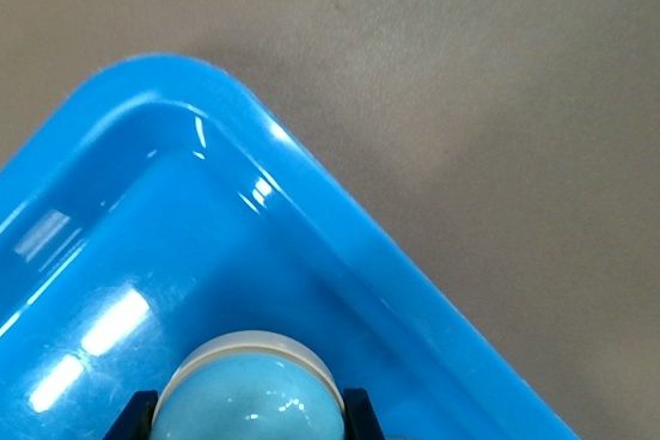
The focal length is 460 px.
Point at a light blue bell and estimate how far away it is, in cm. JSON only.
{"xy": [248, 431], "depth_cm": 11.5}
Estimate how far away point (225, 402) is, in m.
0.117
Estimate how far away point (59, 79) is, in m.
0.164
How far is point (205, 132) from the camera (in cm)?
14.0
